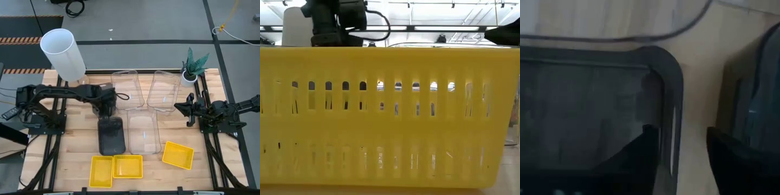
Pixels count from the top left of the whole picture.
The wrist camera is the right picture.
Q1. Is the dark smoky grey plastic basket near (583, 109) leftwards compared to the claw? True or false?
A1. true

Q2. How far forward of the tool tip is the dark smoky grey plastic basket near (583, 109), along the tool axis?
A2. That'd be 0.051 m.

